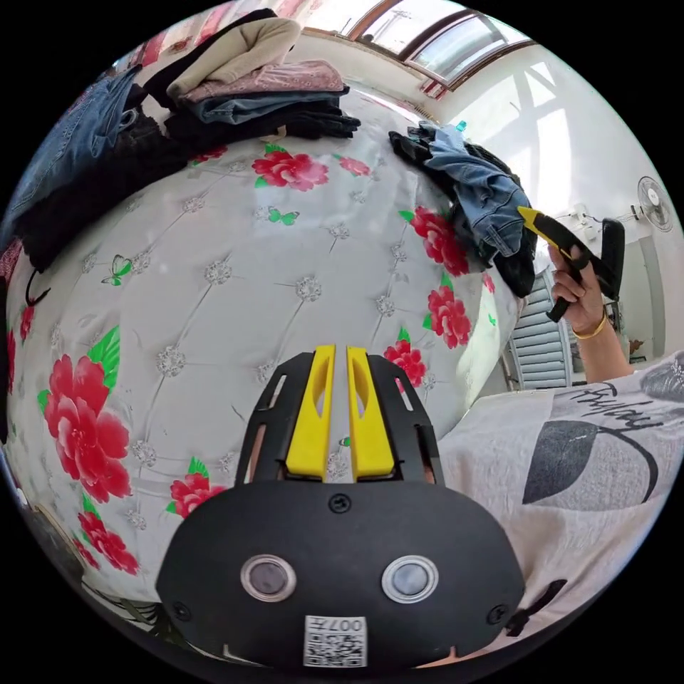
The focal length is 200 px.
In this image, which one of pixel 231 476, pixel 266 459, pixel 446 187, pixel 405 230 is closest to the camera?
pixel 266 459

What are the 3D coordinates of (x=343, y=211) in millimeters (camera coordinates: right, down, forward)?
(0, -241, 309)

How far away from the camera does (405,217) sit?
14.76 inches

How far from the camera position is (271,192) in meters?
0.261

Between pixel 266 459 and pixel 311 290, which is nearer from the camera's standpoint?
pixel 266 459

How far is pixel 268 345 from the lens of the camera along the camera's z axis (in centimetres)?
22.5

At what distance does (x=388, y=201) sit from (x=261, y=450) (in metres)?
0.485

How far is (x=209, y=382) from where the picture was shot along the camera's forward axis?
190mm

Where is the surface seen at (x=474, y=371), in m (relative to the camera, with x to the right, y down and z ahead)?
(0.283, 0.051, 0.377)

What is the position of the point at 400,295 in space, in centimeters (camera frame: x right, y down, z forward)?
(9.6, -8.8, 32.2)

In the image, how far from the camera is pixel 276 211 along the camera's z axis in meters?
0.258

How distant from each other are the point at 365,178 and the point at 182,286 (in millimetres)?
428

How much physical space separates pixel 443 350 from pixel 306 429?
1.100ft

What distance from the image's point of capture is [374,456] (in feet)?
0.211

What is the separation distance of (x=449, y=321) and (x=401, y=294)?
0.127 m

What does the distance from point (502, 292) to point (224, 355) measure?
2.502 ft

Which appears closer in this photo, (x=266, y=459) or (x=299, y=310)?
(x=266, y=459)

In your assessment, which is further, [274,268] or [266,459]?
[274,268]

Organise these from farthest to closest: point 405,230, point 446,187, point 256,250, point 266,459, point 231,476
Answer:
point 446,187, point 405,230, point 256,250, point 231,476, point 266,459

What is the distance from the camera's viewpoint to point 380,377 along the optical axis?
97 millimetres

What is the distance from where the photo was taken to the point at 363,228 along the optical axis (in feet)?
1.046

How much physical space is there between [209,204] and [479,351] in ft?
1.938

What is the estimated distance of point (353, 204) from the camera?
32.2cm
